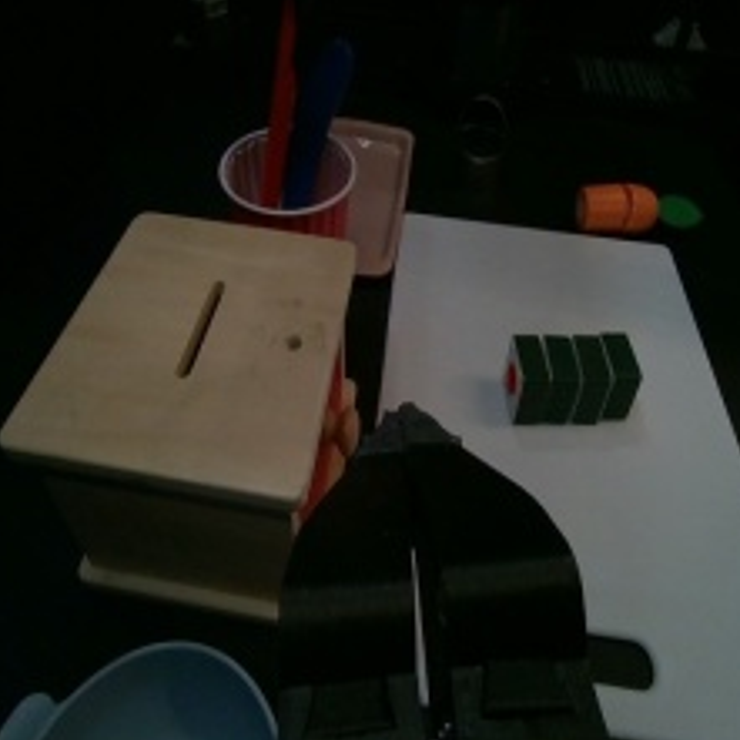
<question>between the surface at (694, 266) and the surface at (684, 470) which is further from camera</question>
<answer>The surface at (694, 266) lies farther out.</answer>
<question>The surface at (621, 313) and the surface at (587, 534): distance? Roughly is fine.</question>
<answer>0.18 m or so.</answer>
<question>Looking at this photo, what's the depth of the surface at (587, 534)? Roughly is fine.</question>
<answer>The camera is 0.33 m from the surface at (587, 534).</answer>
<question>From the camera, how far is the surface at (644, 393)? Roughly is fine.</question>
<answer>Somewhere near 0.39 m.</answer>
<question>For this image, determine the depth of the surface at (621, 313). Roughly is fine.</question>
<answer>I'd estimate 0.44 m.</answer>
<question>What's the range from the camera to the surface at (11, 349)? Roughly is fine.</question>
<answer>Approximately 0.42 m.</answer>
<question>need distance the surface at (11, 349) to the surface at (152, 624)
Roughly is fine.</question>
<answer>That's roughly 0.24 m.</answer>
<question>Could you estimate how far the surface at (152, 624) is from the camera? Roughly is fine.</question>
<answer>Approximately 0.30 m.</answer>
